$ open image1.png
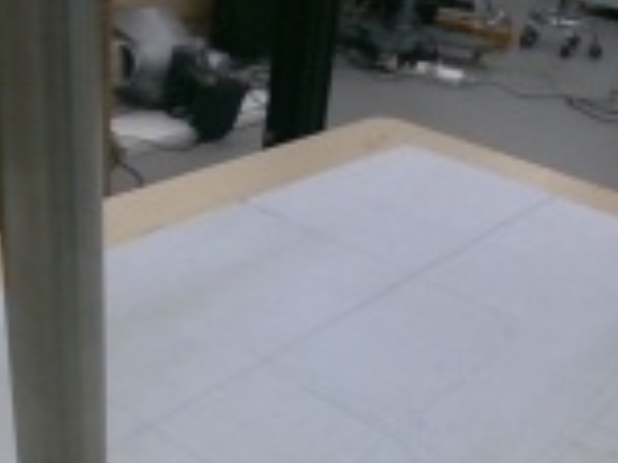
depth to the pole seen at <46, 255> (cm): 16.8
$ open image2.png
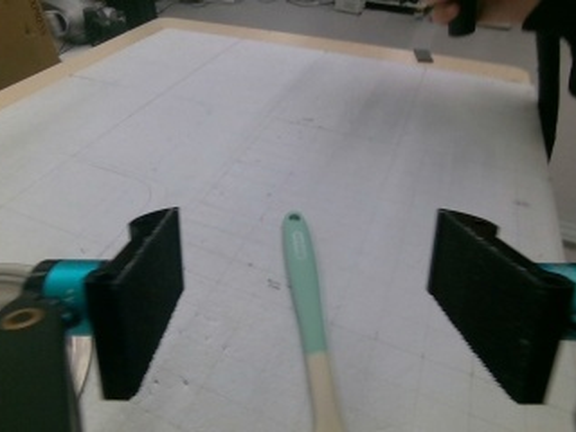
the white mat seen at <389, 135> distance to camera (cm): 37.0
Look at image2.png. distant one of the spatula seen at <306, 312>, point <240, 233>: point <240, 233>
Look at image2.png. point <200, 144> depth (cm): 34.9
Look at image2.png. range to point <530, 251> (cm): 26.4
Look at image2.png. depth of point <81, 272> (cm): 7.2
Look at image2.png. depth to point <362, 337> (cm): 21.0
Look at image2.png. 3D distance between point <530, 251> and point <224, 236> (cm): 20.3
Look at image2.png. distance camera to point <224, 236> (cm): 26.2
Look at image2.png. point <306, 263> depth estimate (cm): 24.2
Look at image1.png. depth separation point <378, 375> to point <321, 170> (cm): 25.4
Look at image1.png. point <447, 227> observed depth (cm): 58.9
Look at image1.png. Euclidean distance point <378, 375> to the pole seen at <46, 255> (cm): 26.5
